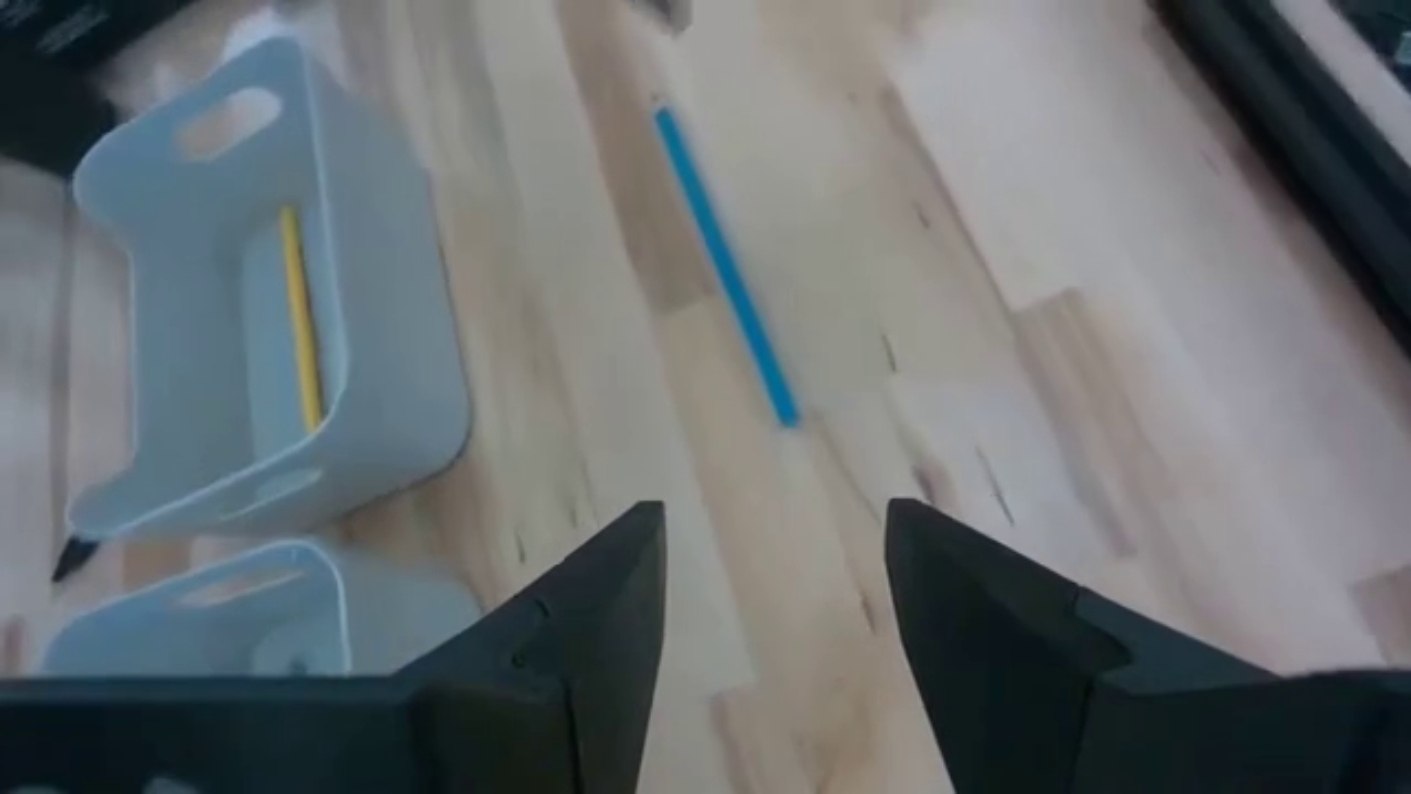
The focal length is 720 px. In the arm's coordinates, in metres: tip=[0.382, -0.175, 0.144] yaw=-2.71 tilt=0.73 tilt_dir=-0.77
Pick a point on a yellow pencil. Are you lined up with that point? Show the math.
Yellow pencil: at (305, 349)
Spot straight below the gripper: (872, 585)
Gap right in the picture ~ -0.269 m
Gap up in the picture ~ 0.116 m
Picture right, in the arm's axes = (cos(yaw), sin(yaw)) = (cos(-2.71), sin(-2.71)) = (-0.908, -0.418)
Picture up, in the arm's axes = (-sin(yaw), cos(yaw)) = (0.418, -0.908)
Move = gap right * picture right + gap up * picture up = -0.269 * (-0.908, -0.418) + 0.116 * (0.418, -0.908) = (0.293, 0.007) m
New position = tip + move = (0.382, -0.175) + (0.293, 0.007) = (0.675, -0.168) m
Length of the move = sqrt(0.293**2 + 0.007**2) = 0.293 m
Lined up (within 0.02 m)? 0.293 >= 0.02, so no
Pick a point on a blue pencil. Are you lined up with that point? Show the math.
Blue pencil: at (728, 267)
Spot straight below the gripper: (872, 585)
Gap right in the picture ~ -0.051 m
Gap up in the picture ~ 0.129 m
Picture right, in the arm's axes = (cos(yaw), sin(yaw)) = (cos(-2.71), sin(-2.71)) = (-0.908, -0.418)
Picture up, in the arm's axes = (-sin(yaw), cos(yaw)) = (0.418, -0.908)
Move = gap right * picture right + gap up * picture up = -0.051 * (-0.908, -0.418) + 0.129 * (0.418, -0.908) = (0.100, -0.096) m
New position = tip + move = (0.382, -0.175) + (0.100, -0.096) = (0.482, -0.271) m
Length of the move = sqrt(0.100**2 + (-0.096)**2) = 0.139 m
Lined up (within 0.02 m)? 0.139 >= 0.02, so no
